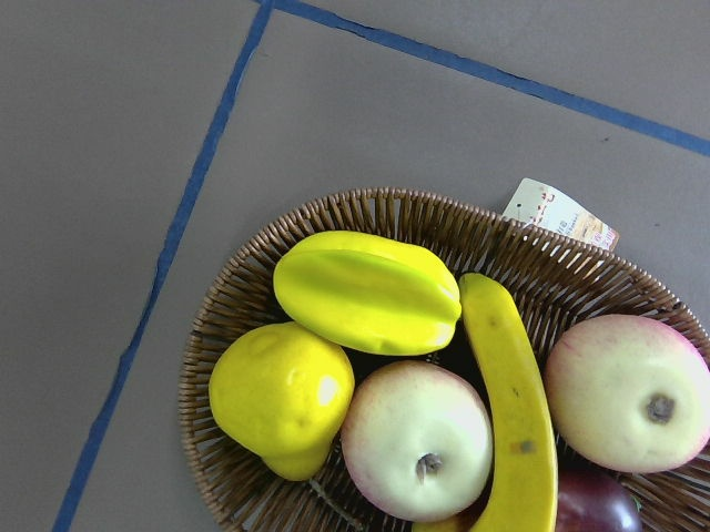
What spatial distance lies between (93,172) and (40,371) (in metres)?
0.13

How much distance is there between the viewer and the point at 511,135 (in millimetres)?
337

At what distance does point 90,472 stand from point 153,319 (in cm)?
10.4

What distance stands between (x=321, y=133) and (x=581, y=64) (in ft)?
0.59

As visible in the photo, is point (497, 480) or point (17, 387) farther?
point (17, 387)

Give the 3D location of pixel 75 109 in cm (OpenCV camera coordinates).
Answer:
(-18.7, -10.4, 34.2)

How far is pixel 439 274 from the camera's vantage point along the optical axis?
0.28 meters

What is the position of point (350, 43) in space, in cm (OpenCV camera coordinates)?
(-0.4, -14.7, 34.2)

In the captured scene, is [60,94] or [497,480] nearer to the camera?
[497,480]

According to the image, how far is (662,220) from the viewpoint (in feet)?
1.09

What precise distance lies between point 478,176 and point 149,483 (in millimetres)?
289

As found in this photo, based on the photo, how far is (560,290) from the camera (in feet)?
1.04

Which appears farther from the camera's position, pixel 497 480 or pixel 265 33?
pixel 265 33

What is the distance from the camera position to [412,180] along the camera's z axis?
33.5 centimetres

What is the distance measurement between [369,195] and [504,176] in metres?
0.10

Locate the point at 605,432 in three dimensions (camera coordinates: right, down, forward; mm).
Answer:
(121, 82, 249)

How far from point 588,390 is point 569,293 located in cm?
7.4

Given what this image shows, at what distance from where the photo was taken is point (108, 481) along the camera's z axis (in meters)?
0.33

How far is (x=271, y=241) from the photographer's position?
29.2 cm

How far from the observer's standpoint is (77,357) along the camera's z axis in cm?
33.1

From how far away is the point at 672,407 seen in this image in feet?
0.80
